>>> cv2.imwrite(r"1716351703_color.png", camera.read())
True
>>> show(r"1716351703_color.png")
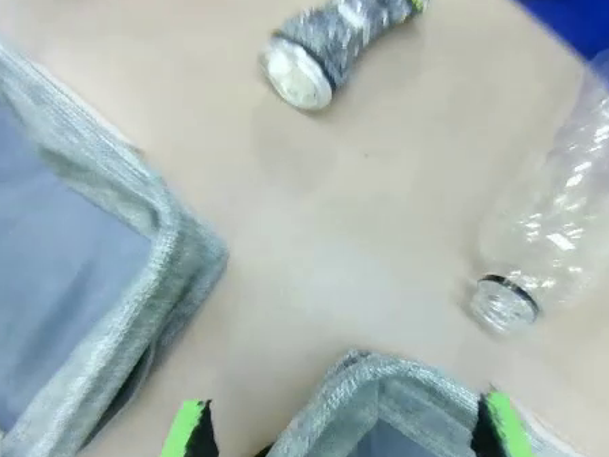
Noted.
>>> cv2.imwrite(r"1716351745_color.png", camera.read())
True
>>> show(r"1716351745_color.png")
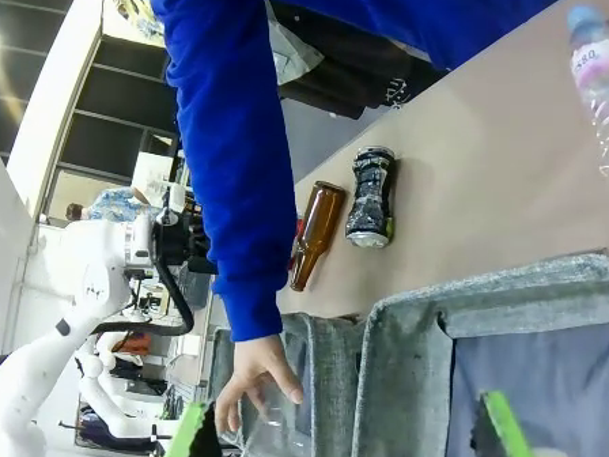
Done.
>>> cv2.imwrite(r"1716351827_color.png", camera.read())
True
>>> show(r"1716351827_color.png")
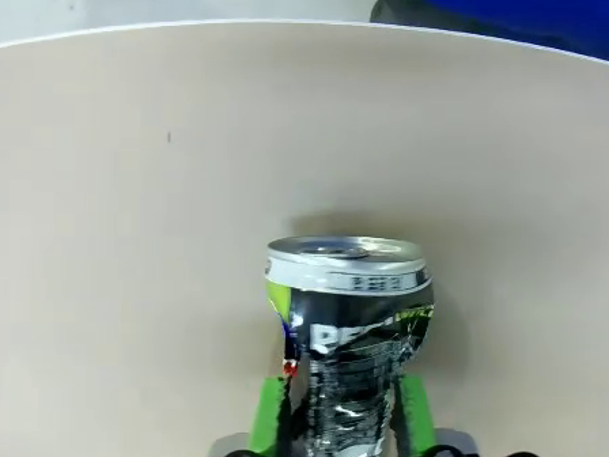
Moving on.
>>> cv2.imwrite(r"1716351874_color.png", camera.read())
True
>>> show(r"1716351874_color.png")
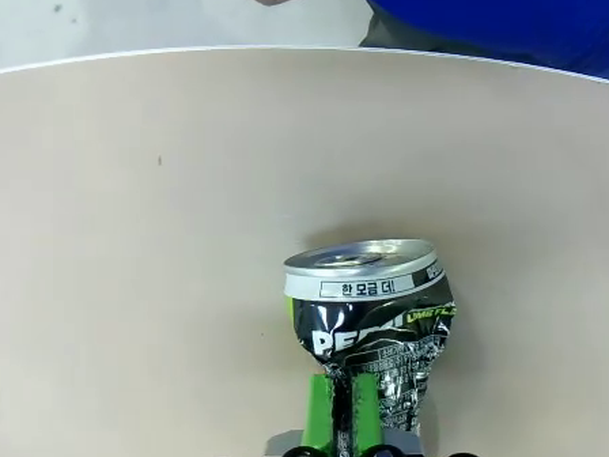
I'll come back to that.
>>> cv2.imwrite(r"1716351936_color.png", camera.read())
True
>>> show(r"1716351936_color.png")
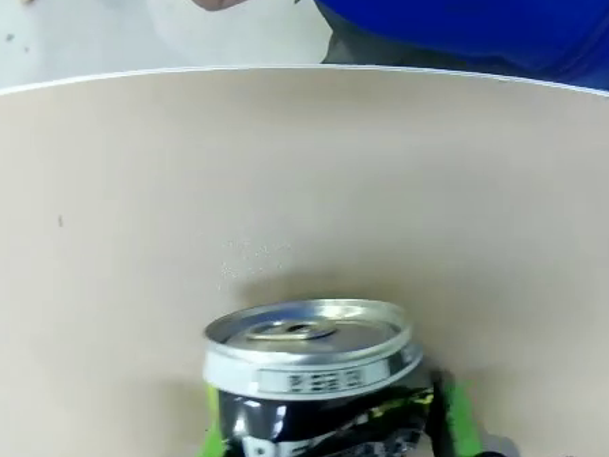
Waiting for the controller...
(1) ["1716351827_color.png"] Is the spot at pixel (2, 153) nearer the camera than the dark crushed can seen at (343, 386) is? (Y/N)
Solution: N.
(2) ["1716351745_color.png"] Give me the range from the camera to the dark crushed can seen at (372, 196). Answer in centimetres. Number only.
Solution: 64.3
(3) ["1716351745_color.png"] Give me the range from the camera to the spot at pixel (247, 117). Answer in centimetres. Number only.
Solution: 54.8
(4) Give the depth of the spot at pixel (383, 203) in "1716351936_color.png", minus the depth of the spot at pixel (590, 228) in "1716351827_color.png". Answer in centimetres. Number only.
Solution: -3.1
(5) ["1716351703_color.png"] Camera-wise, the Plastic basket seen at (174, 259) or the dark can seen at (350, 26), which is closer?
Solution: Plastic basket
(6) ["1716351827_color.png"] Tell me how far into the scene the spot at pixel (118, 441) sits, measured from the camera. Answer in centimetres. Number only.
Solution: 21.8
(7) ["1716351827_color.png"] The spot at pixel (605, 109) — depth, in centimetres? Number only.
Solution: 17.7
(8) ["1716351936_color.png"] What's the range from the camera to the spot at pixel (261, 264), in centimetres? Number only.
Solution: 15.5
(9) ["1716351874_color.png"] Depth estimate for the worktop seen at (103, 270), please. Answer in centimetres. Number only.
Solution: 21.4
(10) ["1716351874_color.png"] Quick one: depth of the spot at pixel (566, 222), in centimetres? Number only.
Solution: 18.9
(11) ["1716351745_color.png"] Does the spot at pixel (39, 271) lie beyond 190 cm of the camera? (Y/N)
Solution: Y.
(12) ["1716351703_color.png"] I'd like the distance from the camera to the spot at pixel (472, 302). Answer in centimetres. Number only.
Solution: 30.8
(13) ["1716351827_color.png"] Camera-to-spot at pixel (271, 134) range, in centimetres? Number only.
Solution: 19.2
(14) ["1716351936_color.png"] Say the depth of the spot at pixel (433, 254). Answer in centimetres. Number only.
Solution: 15.2
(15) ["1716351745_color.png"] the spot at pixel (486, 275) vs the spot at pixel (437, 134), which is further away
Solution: spot at pixel (437, 134)
